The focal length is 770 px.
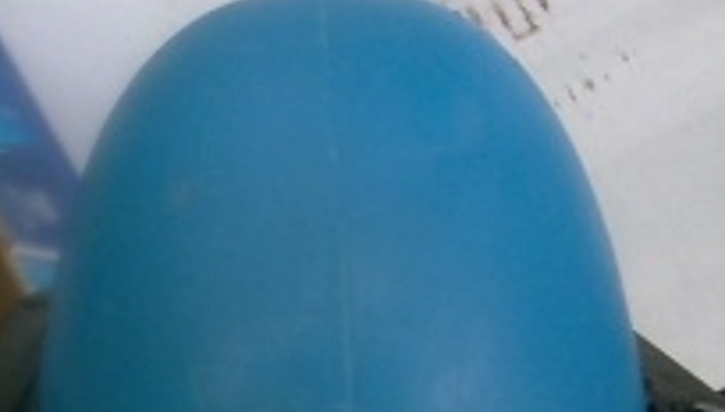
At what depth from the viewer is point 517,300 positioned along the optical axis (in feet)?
0.24

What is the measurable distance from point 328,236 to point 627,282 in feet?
1.34

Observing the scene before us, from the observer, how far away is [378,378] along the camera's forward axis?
6.7 centimetres

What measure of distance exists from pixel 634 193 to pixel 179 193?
41.1 centimetres

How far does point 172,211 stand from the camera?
73 millimetres

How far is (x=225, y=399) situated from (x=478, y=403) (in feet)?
0.07

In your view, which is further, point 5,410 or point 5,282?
point 5,282

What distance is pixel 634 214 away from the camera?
1.483ft

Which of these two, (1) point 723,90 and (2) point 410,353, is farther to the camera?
(1) point 723,90

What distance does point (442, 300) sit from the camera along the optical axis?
0.07m

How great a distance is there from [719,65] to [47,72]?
36.2 centimetres

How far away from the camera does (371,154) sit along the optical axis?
7.6cm

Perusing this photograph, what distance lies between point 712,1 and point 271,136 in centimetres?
43.2

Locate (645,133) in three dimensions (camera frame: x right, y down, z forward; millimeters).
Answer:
(148, -37, 451)

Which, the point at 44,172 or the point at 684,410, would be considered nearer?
the point at 684,410

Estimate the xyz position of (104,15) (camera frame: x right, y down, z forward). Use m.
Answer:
(-0.142, -0.105, 0.420)

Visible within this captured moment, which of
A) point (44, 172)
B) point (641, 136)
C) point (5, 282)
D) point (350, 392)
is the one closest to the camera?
point (350, 392)

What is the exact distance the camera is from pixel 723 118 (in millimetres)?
455

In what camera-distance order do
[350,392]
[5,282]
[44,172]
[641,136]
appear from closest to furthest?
[350,392] → [44,172] → [5,282] → [641,136]

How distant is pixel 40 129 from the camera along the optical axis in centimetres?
39.0

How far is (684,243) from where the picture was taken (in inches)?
17.93

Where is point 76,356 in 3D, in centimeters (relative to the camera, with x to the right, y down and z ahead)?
(-2.8, 1.5, 7.1)
